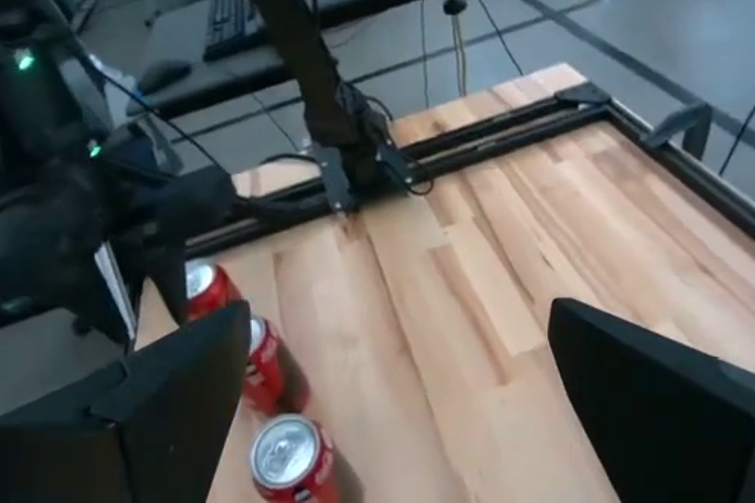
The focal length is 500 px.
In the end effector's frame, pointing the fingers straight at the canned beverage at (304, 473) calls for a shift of 2 inches left and 9 inches down.
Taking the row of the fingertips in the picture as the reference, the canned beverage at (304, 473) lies below it.
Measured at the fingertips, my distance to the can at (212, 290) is 17 inches.
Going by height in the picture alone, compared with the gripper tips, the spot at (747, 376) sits lower.
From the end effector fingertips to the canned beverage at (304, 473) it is 11 inches.
